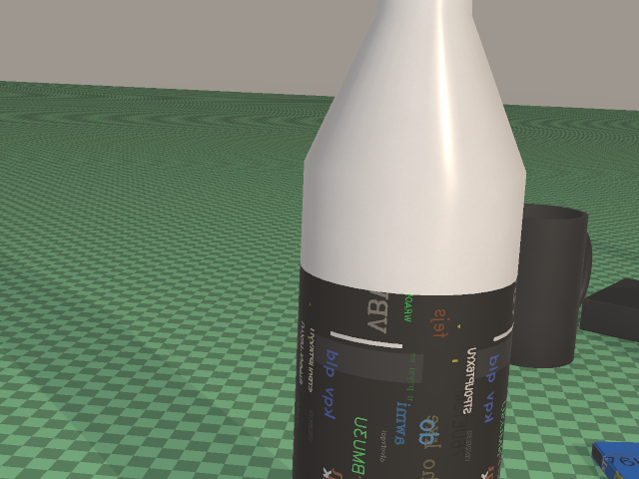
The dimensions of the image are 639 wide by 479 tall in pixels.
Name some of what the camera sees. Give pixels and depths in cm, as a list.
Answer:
- mug (550,285): 65.7 cm

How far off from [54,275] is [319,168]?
642 mm

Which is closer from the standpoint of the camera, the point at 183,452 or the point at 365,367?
the point at 365,367

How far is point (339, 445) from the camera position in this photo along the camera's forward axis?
298 millimetres

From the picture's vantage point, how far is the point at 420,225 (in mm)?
276

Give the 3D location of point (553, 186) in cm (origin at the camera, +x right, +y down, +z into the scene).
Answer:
(43.5, -9.9, 167.0)

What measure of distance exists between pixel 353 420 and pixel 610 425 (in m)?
0.33

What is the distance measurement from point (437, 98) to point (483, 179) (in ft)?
0.10

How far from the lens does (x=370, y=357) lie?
0.942 ft

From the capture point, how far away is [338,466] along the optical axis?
0.30 metres

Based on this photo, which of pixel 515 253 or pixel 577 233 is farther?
pixel 577 233

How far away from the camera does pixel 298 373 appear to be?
0.32 metres

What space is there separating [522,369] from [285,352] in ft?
0.58

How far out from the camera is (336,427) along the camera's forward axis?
0.978 ft

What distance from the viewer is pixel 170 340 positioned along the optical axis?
69.7 cm

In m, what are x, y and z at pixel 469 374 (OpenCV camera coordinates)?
(0.049, 0.044, 0.291)

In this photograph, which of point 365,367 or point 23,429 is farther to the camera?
point 23,429

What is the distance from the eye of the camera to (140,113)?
306.0 cm
